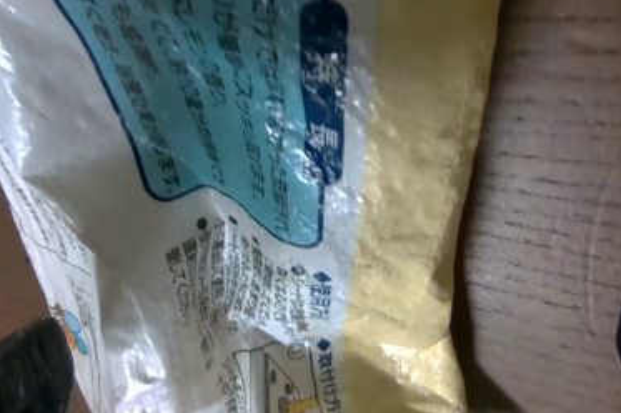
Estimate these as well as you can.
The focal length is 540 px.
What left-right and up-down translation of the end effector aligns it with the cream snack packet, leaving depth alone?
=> The planar move that aligns the end effector with the cream snack packet is 1.4cm to the left and 5.8cm up.
